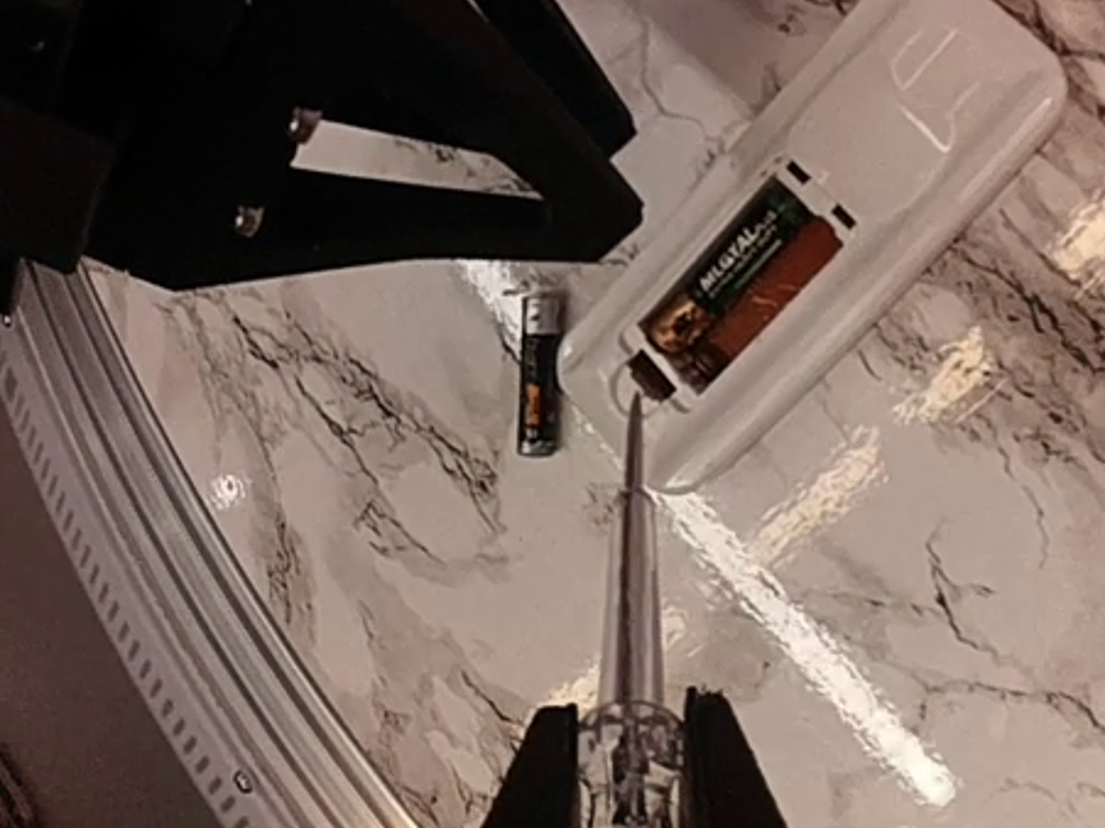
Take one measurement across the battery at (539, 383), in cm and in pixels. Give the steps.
Actual size ≈ 4.2 cm
Edge pixels: (538, 454), (542, 293)
Apparent size = √((542 - 538)² + (454 - 293)²) = 161 px
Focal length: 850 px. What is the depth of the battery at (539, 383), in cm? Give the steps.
Depth = focal length × actual size / apparent size = 850 × 4.2 / 161 = 22.2 cm
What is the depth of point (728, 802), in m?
0.069
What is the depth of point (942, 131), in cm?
15.7
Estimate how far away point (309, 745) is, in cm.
27.8
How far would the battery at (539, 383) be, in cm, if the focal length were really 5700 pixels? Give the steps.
Depth = focal length × actual size / apparent size = 5700 × 4.2 / 161 = 148.7 cm
